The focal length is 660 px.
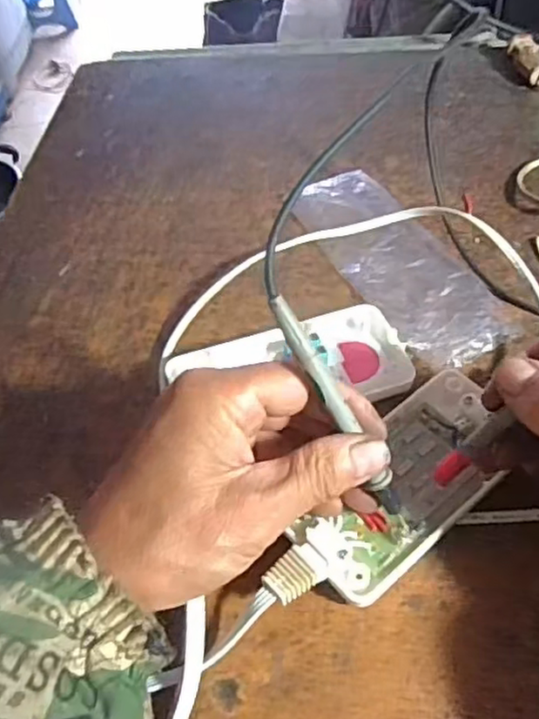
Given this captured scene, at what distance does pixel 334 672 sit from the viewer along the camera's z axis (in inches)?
10.78

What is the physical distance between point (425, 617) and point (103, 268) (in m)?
0.296

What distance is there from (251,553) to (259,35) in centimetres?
202.9

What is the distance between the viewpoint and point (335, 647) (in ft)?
0.919

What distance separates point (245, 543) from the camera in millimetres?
239

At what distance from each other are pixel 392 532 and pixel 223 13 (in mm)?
2057

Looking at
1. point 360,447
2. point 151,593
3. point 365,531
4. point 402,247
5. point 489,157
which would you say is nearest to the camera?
point 151,593

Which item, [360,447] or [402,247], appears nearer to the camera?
[360,447]

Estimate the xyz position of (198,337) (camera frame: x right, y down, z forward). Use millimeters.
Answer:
(-42, -13, 396)

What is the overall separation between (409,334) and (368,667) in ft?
0.581

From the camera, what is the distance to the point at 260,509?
0.239 meters

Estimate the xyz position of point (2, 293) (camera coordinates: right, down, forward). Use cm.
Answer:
(-17.2, -4.2, 43.5)

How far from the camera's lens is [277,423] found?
0.946 ft

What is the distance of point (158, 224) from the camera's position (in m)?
0.464

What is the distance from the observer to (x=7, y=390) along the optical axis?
383 millimetres

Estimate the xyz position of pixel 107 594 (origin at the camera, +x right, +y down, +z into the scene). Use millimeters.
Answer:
(-56, 81, 226)

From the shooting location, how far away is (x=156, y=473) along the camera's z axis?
0.240 meters

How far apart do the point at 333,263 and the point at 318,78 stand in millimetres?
217

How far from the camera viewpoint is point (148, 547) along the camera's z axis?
0.229 m

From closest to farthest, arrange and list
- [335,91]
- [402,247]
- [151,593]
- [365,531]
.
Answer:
[151,593]
[365,531]
[402,247]
[335,91]

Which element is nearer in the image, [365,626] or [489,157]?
[365,626]

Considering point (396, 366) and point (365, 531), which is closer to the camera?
point (365, 531)

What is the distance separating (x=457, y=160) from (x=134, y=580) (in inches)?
14.90
